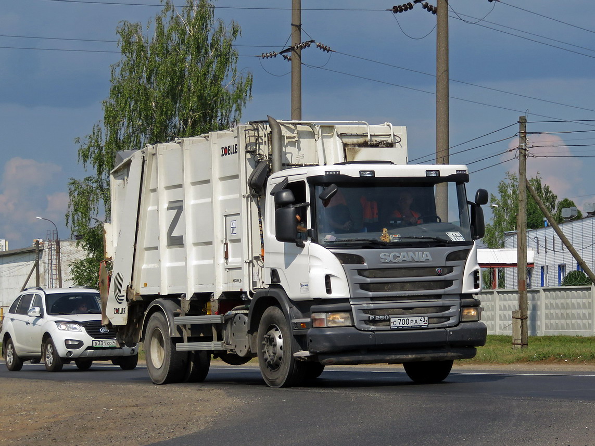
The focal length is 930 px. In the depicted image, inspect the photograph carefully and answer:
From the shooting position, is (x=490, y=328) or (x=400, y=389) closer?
(x=400, y=389)

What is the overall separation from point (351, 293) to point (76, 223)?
3265 centimetres

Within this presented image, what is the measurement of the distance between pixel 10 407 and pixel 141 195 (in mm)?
4558

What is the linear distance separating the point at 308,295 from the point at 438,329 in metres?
1.64

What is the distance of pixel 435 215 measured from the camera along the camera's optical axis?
11.7m

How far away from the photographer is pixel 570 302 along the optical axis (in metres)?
32.0

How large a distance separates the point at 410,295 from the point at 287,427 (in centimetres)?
331

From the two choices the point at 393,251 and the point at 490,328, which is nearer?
the point at 393,251

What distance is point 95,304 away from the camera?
21.2m

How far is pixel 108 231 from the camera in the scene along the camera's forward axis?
54.0ft

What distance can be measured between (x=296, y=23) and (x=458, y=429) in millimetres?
20320

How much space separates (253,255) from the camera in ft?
41.6

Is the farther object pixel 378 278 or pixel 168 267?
pixel 168 267

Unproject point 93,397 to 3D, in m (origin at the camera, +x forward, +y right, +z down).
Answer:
(12.02, -2.62, 2.25)

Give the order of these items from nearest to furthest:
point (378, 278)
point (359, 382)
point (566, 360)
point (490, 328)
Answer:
1. point (378, 278)
2. point (359, 382)
3. point (566, 360)
4. point (490, 328)

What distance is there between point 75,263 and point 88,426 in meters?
44.5

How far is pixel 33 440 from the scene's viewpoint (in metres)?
8.61

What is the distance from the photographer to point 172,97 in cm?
4131

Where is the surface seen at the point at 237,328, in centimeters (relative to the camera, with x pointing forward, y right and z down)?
(1277, -82, 144)

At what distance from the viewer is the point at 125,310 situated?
1541 cm

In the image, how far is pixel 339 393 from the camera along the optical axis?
1109 cm

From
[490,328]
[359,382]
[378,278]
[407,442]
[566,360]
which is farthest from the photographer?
[490,328]

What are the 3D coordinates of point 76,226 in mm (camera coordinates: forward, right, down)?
(41875, -9886, 140)
